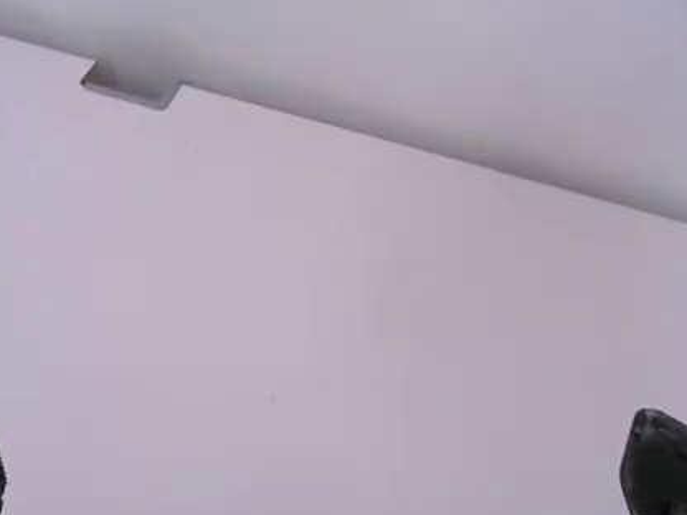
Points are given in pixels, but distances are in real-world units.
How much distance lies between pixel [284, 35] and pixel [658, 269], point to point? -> about 11.2 inches
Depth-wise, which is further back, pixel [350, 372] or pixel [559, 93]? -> pixel [559, 93]
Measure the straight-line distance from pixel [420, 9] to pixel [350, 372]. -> about 8.7 inches
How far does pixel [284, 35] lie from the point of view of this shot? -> about 16.7 inches
